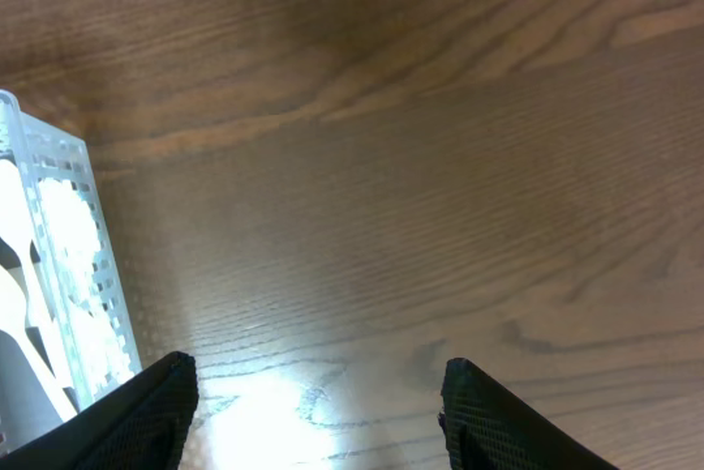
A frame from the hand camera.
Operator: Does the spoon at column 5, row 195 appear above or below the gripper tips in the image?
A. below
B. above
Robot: B. above
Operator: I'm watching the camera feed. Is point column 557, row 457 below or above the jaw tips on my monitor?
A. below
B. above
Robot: A. below
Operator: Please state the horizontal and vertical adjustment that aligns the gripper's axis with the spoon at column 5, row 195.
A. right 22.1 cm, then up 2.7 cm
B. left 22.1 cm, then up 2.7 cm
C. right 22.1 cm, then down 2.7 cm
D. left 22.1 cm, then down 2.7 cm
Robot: D. left 22.1 cm, then down 2.7 cm
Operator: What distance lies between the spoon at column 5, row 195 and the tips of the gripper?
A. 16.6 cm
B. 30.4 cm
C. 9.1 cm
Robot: B. 30.4 cm
